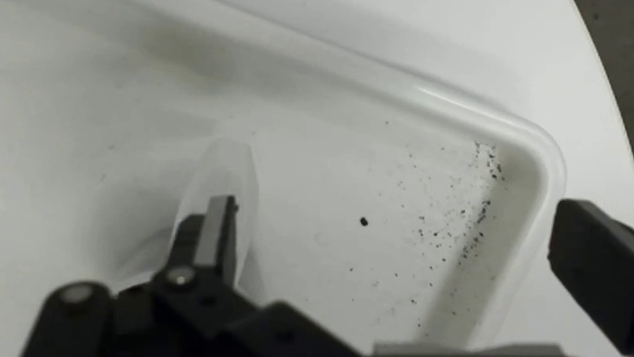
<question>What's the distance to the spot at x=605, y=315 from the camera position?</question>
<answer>142 millimeters.</answer>
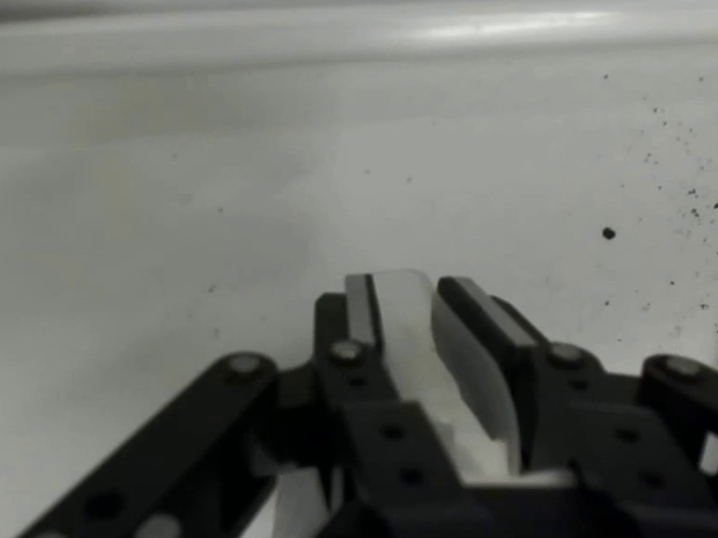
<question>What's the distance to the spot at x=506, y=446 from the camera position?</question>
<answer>136 millimeters.</answer>
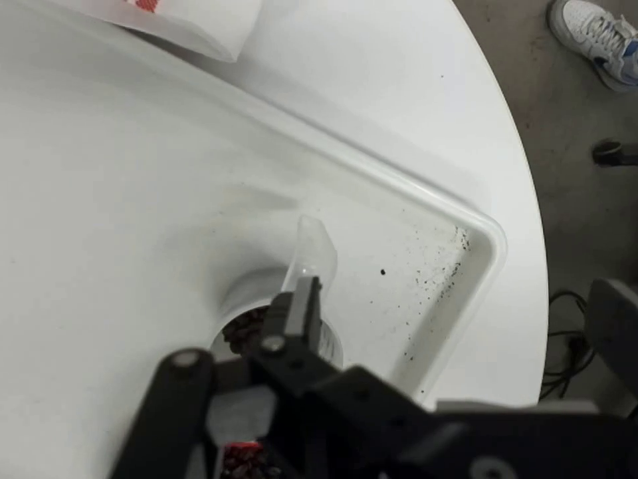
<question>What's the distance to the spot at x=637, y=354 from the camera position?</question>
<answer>127 millimeters.</answer>
